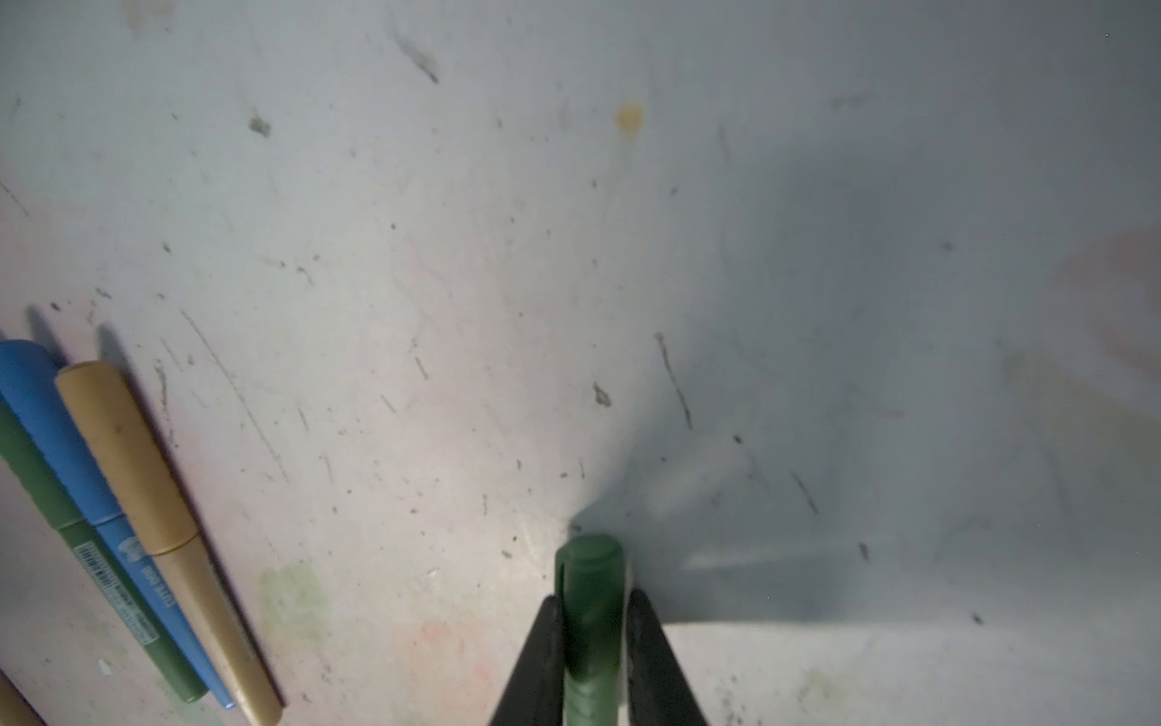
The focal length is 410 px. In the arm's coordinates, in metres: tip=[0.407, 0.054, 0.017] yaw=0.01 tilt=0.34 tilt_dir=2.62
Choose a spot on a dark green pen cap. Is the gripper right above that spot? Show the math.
Dark green pen cap: at (590, 582)
Spot straight below the gripper: (588, 609)
Gap right in the image ≈ 0.003 m
Gap up in the image ≈ 0.013 m
Image right, in the arm's axes = (cos(yaw), sin(yaw)) = (cos(0.01), sin(0.01)) = (1.000, 0.010)
Image up, in the arm's axes = (-sin(yaw), cos(yaw)) = (-0.010, 1.000)
Move = gap right · image right + gap up · image up = 0.003 · (1.000, 0.010) + 0.013 · (-0.010, 1.000) = (0.003, 0.013) m
Target = tip + move = (0.407, 0.054) + (0.003, 0.013) = (0.410, 0.067) m
Distance to move = √(0.003² + 0.013²) = 0.013 m
Lined up (within 0.02 m)? 0.013 < 0.02, so yes
